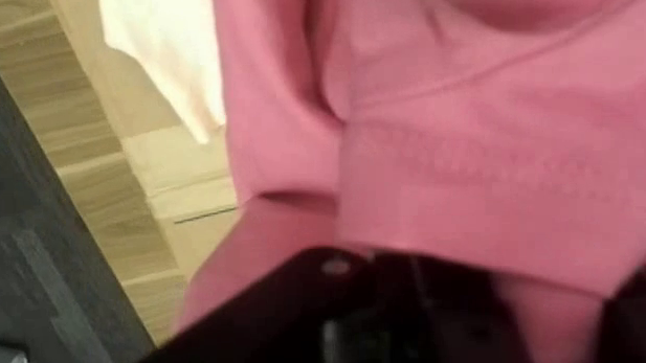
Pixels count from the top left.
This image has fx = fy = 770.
The z-distance from the camera to the garment near (586, 43) is 12.2 cm.
The point at (67, 211) is at a depth of 186.2 cm.
The z-distance from the camera to the point at (54, 316) is 205.6 cm.
The picture puts the point at (292, 153) at a depth of 15.4 cm.
The 3D distance between the garment near (586, 43) and the point at (430, 171) comes to 3.3 cm.
The point at (266, 242) lies at a distance from the point at (292, 153) of about 1.8 cm.
